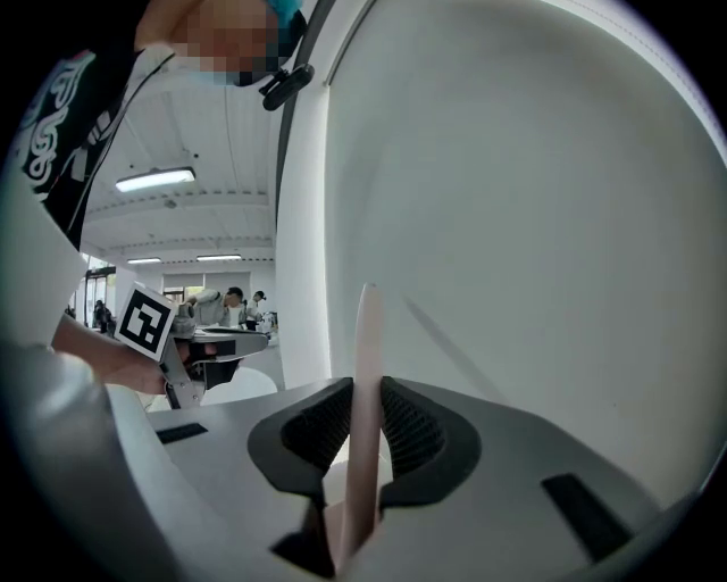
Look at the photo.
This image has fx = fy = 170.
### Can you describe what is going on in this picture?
A gripper holds a thin, pale object upright in front of a plain, light-coloured surface. To the left, a person stands close by, and beyond them is a bright white room with ceiling lights. A few other people are visible in the background.

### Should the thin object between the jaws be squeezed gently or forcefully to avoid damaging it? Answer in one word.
Gently

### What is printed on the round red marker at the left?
The marker is not round and red but square, with a black and white pattern.

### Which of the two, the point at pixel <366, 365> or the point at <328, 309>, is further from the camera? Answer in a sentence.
I'd go with the point at <328, 309>.

